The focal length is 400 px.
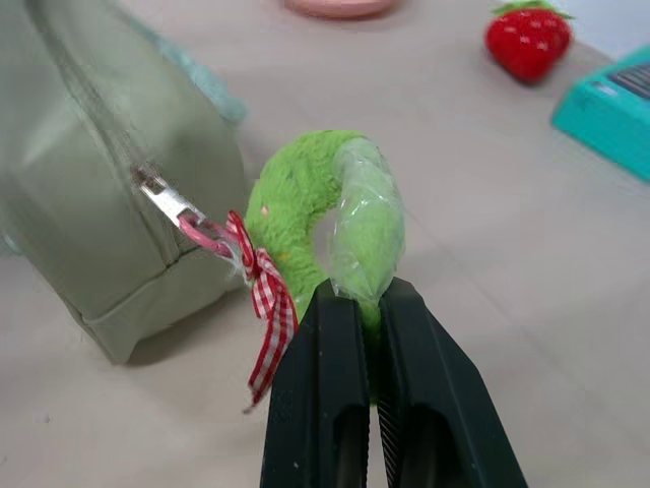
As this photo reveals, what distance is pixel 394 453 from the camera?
65mm

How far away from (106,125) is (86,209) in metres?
0.034

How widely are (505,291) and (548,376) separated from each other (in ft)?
0.193

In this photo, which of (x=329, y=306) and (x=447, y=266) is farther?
(x=447, y=266)

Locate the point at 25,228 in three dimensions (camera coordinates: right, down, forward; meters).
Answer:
(-0.109, -0.006, 0.145)

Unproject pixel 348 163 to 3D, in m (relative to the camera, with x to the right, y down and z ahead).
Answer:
(0.008, -0.022, 0.108)

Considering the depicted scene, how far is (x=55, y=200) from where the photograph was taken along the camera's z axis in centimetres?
14.7

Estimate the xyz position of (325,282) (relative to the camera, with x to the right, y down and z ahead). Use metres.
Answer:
(0.001, 0.008, 0.087)

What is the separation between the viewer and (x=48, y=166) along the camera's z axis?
0.473 feet

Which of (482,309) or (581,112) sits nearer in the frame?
(482,309)

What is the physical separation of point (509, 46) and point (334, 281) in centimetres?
44.6

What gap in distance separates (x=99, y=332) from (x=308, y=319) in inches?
6.08

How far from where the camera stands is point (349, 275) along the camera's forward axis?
0.262 feet

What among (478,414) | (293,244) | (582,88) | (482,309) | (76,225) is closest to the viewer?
(478,414)

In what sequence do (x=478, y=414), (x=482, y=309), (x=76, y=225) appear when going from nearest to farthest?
1. (x=478, y=414)
2. (x=76, y=225)
3. (x=482, y=309)

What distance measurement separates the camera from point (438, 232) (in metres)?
0.296

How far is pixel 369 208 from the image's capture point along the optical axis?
9.0 centimetres

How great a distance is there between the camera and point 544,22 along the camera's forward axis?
0.406m

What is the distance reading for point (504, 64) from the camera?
43.4 cm

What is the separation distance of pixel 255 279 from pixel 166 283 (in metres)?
0.098

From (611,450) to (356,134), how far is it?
225 mm

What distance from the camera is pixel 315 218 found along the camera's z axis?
12.0cm
